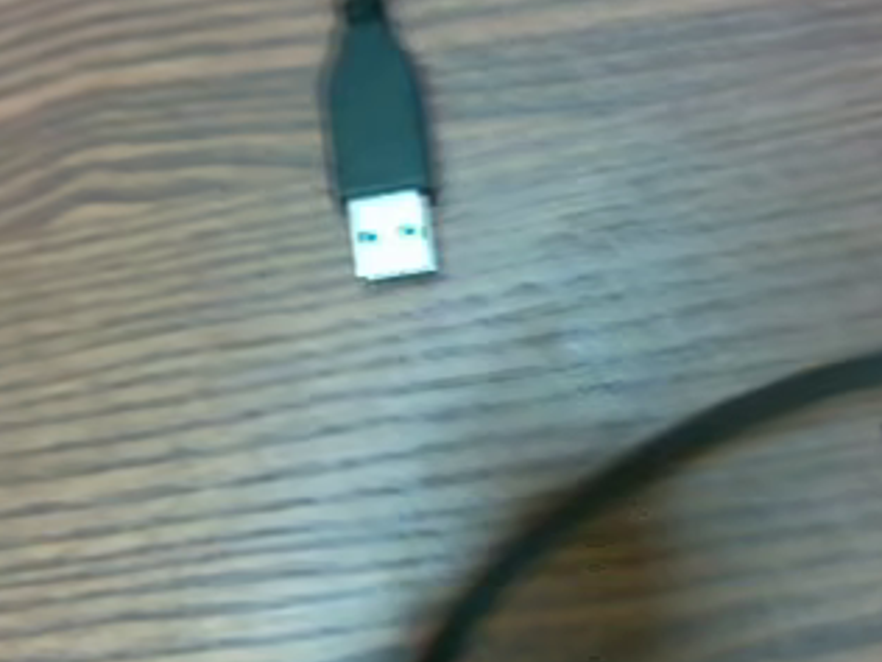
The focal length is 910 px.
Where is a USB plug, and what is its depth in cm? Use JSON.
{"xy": [386, 132], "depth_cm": 14.4}
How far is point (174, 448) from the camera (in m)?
0.153
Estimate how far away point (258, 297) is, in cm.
15.2
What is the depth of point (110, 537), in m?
0.155
